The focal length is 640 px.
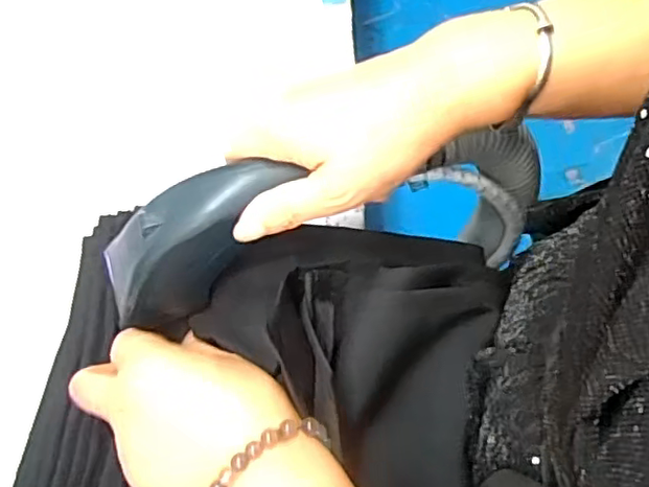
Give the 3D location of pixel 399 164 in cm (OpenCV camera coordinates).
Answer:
(3.6, -3.8, 30.7)

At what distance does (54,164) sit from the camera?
62.6 centimetres

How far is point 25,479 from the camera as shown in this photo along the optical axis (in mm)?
363

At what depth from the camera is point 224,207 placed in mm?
331

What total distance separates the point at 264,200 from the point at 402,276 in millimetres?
82

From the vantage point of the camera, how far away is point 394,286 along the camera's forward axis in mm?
332

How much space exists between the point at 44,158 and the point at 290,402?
17.34 inches

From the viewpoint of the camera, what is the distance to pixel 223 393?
0.978 feet

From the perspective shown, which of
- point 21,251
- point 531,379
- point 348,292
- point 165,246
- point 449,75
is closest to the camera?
point 531,379

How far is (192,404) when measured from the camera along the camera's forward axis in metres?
0.297

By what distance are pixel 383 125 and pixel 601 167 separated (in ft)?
0.811

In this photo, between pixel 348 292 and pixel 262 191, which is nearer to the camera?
pixel 262 191

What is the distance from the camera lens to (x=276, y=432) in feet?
0.952

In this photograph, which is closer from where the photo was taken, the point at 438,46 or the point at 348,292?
the point at 438,46

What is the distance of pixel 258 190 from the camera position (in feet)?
1.089

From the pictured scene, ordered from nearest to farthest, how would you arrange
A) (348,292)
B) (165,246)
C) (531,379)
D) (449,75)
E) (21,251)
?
1. (531,379)
2. (449,75)
3. (165,246)
4. (348,292)
5. (21,251)

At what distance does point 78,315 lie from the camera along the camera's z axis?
0.391 m

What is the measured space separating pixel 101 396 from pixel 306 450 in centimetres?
11.7

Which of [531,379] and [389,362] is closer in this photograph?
[531,379]

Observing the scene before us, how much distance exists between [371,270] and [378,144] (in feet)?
0.325

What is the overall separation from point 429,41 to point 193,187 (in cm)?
14.3

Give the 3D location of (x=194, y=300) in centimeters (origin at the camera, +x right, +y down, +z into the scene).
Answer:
(-7.8, 3.4, 38.0)

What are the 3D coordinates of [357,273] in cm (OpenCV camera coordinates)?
(2.0, 1.8, 37.9)
